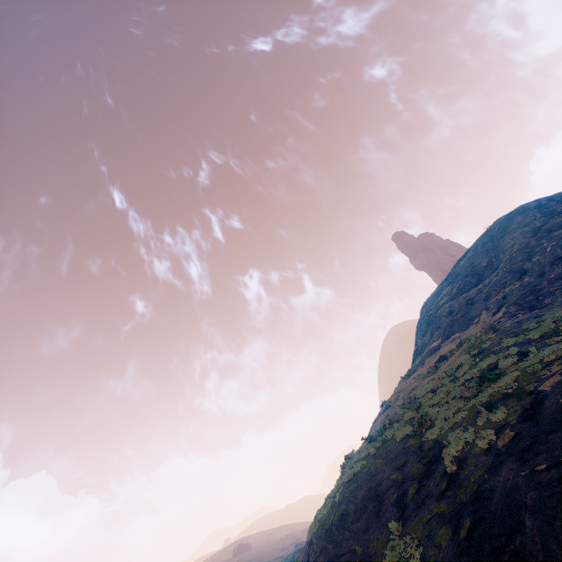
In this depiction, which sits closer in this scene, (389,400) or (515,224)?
(389,400)

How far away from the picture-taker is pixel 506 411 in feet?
34.7

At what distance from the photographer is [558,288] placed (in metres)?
23.2

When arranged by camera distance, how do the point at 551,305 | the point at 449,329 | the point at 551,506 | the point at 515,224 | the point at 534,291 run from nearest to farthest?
the point at 551,506
the point at 551,305
the point at 534,291
the point at 449,329
the point at 515,224

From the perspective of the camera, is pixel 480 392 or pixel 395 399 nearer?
pixel 480 392

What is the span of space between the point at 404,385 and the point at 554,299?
1471 centimetres

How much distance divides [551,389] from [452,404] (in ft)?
16.6

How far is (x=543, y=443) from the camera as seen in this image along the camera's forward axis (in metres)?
8.49

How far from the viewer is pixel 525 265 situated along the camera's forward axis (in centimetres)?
2995

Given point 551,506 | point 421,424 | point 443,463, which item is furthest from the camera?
point 421,424

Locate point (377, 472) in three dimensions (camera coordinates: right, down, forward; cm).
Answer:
(474, 946, 1385)

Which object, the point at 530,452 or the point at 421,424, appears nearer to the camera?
the point at 530,452

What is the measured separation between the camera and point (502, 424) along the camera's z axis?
10.1 m

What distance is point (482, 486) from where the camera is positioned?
28.8 feet

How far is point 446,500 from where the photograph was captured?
377 inches

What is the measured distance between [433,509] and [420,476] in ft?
6.54

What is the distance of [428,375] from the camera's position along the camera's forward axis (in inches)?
1000

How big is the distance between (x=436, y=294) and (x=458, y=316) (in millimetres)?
23563

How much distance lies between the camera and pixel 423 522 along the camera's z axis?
31.9 ft

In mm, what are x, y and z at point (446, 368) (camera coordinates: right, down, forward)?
(11836, 6248, 20094)

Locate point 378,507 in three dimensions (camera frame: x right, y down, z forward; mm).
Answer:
(4228, 9801, 12133)

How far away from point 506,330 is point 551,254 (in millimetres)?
14527

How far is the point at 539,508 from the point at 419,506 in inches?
170
